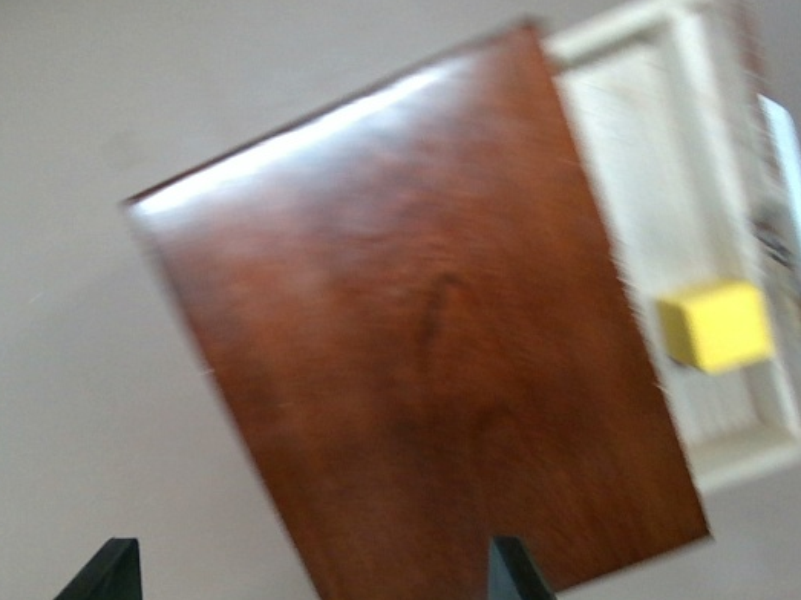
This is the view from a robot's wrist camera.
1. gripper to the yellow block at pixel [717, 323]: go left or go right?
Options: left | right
right
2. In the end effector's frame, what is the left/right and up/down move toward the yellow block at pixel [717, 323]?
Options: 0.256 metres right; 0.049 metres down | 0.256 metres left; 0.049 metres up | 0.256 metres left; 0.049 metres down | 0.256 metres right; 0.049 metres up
0.256 metres right; 0.049 metres up
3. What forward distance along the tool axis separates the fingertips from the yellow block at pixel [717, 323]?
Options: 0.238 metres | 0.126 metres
0.238 metres
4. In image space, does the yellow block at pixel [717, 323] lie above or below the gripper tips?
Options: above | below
above
